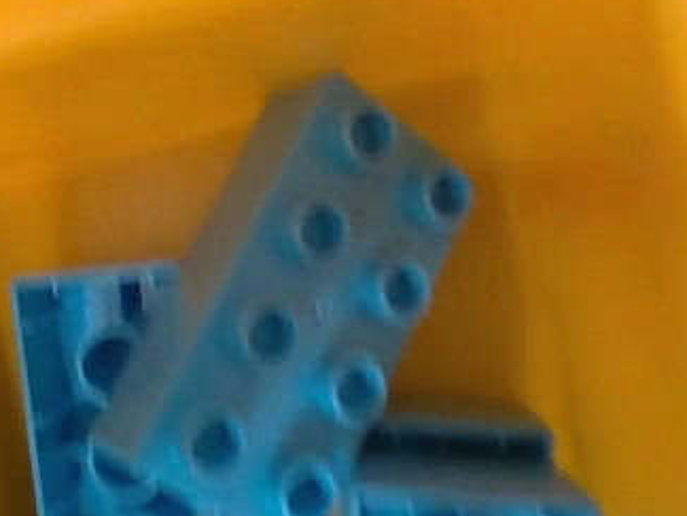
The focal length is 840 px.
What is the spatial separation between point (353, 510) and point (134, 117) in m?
0.064

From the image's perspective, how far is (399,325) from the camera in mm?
123

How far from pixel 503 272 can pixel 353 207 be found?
0.042m

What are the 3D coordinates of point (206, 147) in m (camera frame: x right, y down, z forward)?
(-0.025, -0.020, 0.149)

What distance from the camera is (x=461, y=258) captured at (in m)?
0.151

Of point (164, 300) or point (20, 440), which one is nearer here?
point (164, 300)

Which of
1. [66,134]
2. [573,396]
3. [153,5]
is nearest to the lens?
[153,5]

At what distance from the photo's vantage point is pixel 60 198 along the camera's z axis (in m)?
0.149

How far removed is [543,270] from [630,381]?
0.117 ft

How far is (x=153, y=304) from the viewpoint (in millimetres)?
129

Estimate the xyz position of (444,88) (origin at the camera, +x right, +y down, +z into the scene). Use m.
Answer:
(0.016, -0.029, 0.147)

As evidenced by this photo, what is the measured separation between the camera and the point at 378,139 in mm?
122

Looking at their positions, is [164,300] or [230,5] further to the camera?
[164,300]

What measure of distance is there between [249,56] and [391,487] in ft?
0.193

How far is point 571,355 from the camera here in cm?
13.9

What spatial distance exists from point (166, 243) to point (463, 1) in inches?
2.89

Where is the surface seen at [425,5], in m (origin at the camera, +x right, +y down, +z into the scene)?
(0.009, -0.028, 0.098)

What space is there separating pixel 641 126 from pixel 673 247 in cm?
1.2

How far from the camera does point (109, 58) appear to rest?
8.6 cm

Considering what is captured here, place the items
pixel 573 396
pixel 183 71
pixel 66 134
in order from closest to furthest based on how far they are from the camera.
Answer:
pixel 183 71 → pixel 66 134 → pixel 573 396

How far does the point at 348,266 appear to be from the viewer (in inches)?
4.70

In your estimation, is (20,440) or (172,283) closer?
(172,283)

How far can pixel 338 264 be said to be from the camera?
11.8 centimetres
